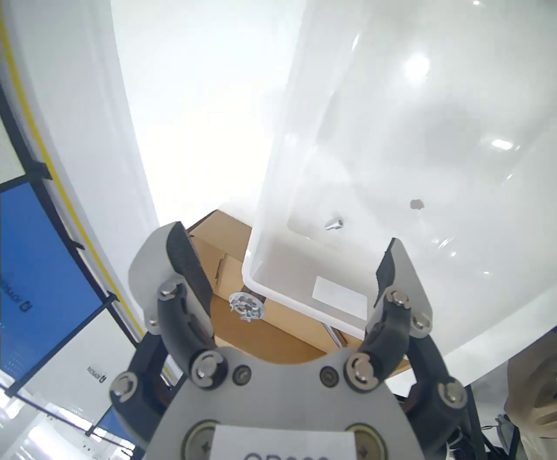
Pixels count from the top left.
less depth (the small flat grey disc at [417, 204] vs the small silver bolt at [333, 224]): The small flat grey disc
less depth (the point at [483, 75] vs the point at [493, 236]): The point at [483, 75]
the point at [135, 292] camera range: 87 mm
measured depth of the point at [203, 117]: 225 mm
camera range gap the point at [474, 315] over the point at [135, 44]: 60 mm
viewer distance to the point at [162, 175]: 294 mm
